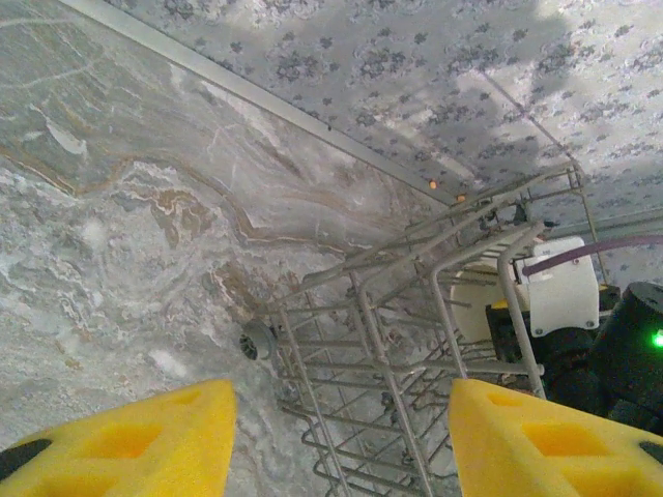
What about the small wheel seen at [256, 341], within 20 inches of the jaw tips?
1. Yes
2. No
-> 1
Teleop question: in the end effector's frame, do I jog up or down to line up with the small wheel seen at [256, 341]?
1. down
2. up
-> 1
